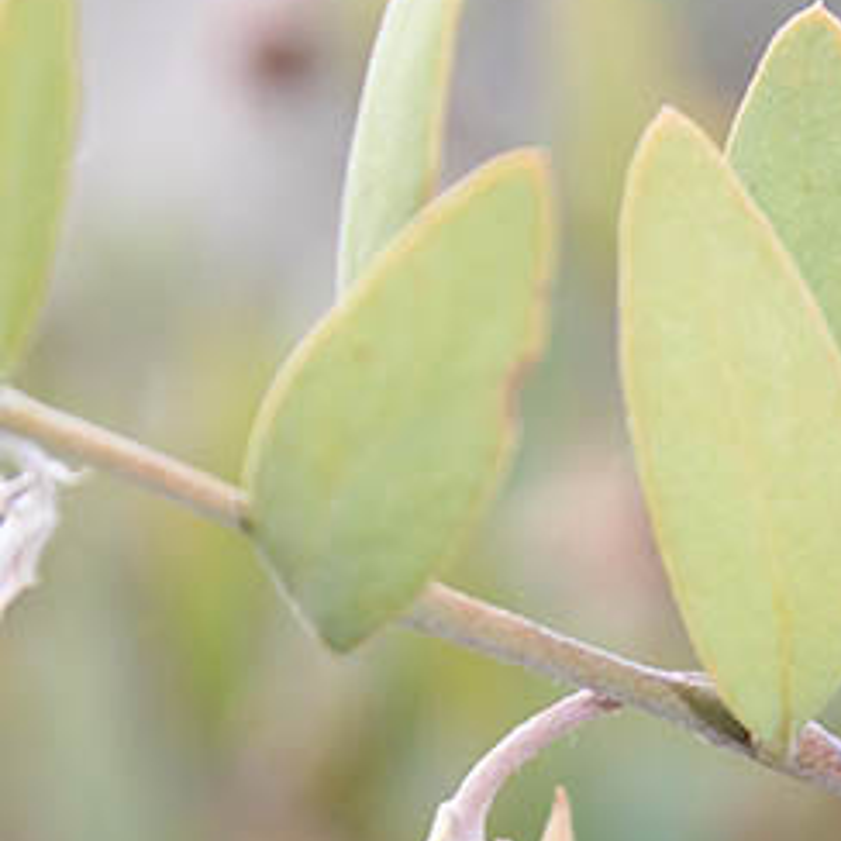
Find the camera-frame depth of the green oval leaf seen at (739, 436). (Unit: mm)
It's roughly 182 mm from the lens.
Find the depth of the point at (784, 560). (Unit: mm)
It's roughly 187 mm from the lens.
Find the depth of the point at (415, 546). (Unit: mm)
It's roughly 179 mm from the lens.
